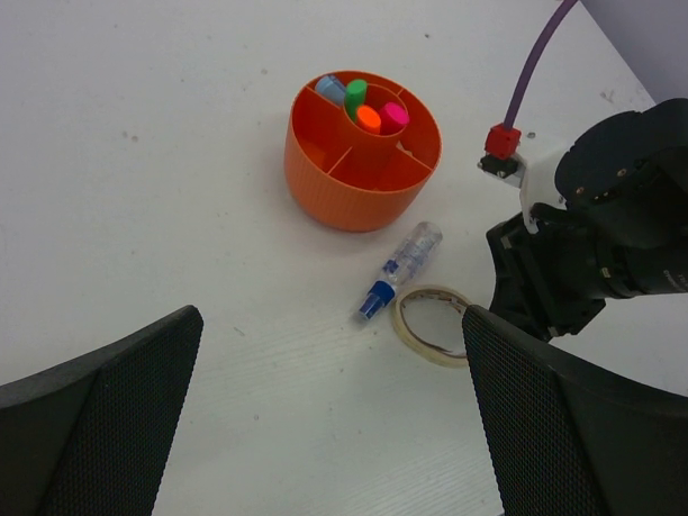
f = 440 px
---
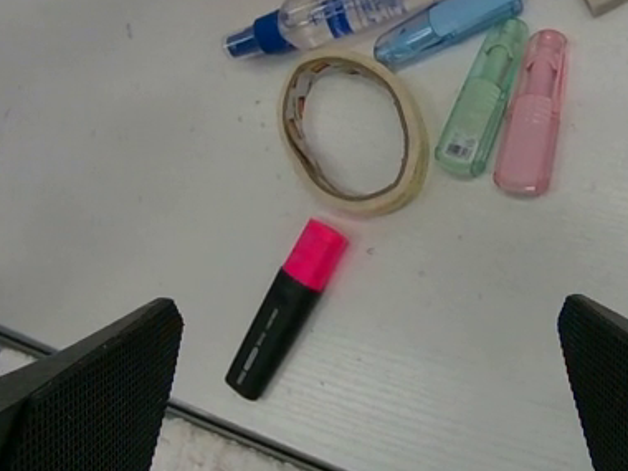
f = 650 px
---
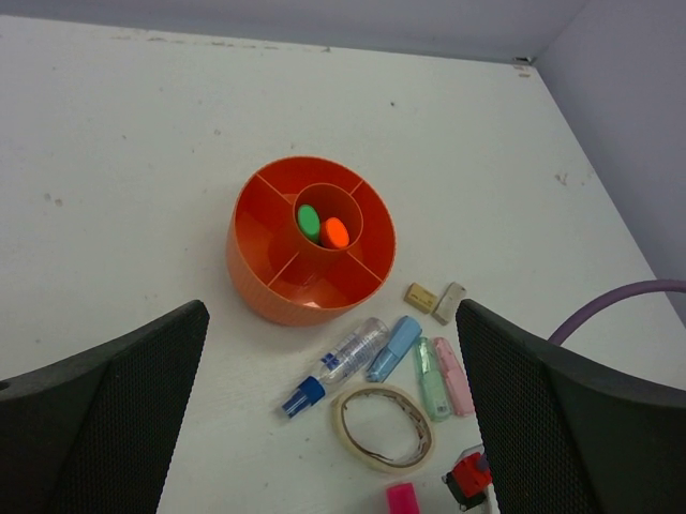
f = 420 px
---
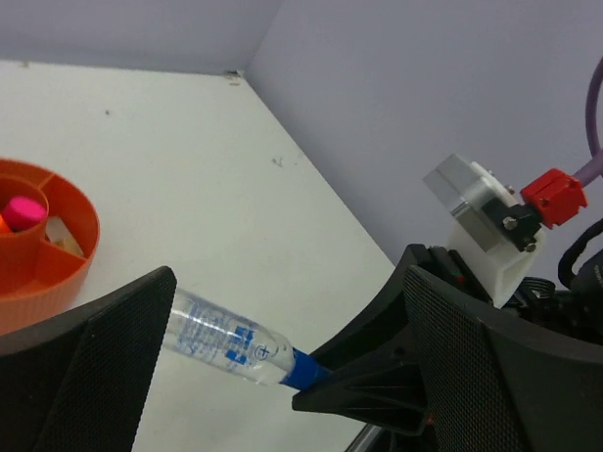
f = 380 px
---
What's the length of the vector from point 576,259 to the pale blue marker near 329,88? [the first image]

26.7 cm

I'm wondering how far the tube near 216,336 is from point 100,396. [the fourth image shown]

10.5 cm

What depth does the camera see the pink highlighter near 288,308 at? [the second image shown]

I'd say 35.4 cm.

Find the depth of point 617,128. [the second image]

30.2 cm or so.

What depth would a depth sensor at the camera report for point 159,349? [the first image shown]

Its depth is about 11.8 cm.

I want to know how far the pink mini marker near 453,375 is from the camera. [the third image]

44.7 cm.

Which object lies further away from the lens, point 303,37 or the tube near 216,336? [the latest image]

Farther: point 303,37

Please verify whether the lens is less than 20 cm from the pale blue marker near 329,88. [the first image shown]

no

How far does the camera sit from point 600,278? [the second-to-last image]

The camera is 61.4 cm from point 600,278.

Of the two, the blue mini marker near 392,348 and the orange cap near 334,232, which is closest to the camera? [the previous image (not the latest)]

Pretty sure it's the orange cap.

